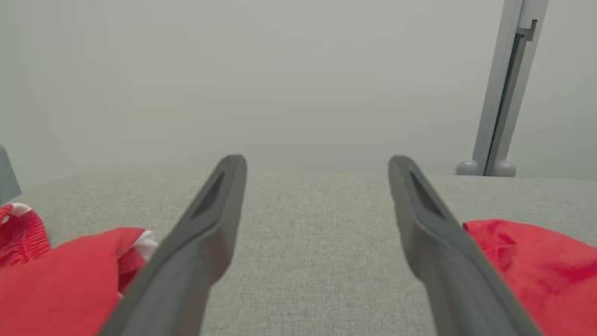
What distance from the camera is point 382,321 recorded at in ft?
0.785

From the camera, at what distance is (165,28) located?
0.644 metres

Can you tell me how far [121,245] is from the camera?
0.724 ft

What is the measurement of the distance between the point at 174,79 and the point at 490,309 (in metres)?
0.701

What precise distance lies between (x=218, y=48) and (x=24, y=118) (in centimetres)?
43.4

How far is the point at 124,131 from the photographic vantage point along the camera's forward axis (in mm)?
754

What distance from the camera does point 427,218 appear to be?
0.080 metres

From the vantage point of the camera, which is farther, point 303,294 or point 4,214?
point 4,214

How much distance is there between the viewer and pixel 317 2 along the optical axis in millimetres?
593

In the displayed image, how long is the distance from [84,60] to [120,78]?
0.229 ft

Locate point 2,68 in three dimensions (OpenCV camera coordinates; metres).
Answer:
(-0.553, -0.186, 0.719)

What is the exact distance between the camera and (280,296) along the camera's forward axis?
0.263 metres

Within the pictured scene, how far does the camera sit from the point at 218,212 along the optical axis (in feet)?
0.276

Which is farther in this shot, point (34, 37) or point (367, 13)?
point (34, 37)

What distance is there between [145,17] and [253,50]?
189 millimetres

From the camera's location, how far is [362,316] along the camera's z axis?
24.3cm

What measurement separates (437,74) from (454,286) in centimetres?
62.3

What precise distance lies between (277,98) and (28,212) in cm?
42.9

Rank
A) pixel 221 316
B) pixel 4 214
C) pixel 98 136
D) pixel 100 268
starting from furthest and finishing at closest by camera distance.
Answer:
1. pixel 98 136
2. pixel 4 214
3. pixel 221 316
4. pixel 100 268

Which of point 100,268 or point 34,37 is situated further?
point 34,37

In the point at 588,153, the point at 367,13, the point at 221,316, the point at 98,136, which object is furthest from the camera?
the point at 98,136

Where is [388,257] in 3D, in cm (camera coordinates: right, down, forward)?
(7.0, 6.9, 28.9)

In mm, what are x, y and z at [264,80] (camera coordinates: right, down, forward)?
(-60, -154, 668)
